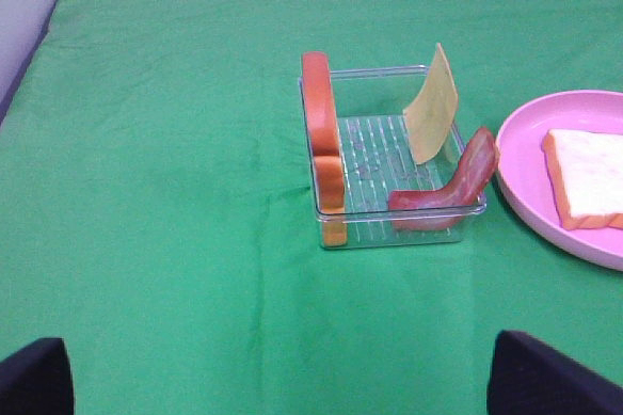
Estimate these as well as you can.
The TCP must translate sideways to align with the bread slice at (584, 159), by 10.6 in to the right.
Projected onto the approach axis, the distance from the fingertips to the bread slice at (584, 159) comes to 13.6 in.
